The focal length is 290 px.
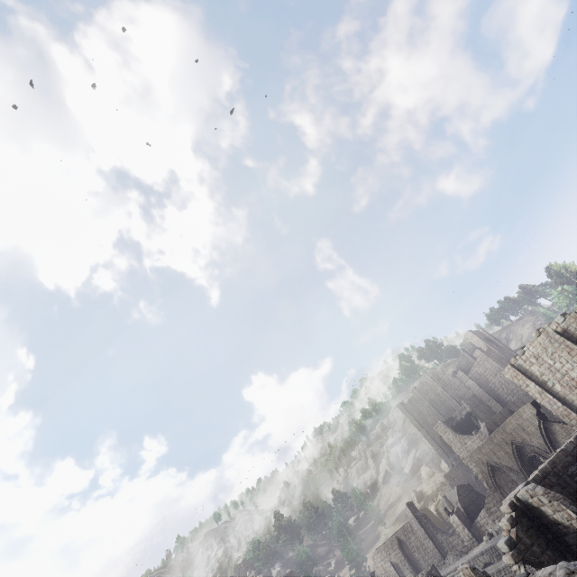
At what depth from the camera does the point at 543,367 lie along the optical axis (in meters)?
23.5

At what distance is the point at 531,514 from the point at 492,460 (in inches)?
549

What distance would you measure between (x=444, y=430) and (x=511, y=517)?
29.1 metres

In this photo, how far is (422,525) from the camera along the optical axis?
35.3 meters

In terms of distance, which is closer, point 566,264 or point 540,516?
point 540,516

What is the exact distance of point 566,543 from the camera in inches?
627

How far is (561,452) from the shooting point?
66.2 ft

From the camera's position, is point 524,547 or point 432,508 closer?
point 524,547

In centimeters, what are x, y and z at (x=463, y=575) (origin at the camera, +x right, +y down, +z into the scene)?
(952, 1558, 1566)

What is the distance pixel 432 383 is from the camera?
53.9 meters

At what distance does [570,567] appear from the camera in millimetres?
6191

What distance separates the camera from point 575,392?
22.1 m

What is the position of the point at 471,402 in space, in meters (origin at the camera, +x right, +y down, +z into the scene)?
(27.50, 17.10, 43.25)

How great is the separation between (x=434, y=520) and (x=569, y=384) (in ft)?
149

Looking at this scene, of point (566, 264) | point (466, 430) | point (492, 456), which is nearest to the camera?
point (492, 456)

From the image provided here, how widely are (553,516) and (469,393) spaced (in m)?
37.1

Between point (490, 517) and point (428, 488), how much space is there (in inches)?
2028

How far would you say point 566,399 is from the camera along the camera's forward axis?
74.7ft

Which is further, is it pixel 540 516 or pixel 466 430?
pixel 466 430

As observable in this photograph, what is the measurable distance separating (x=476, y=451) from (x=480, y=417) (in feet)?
43.1

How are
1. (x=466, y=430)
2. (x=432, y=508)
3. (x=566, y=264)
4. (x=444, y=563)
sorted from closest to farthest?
(x=444, y=563) < (x=466, y=430) < (x=566, y=264) < (x=432, y=508)

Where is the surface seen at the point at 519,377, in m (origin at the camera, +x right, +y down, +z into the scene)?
(20.10, 7.72, 25.08)

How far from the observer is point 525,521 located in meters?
17.0
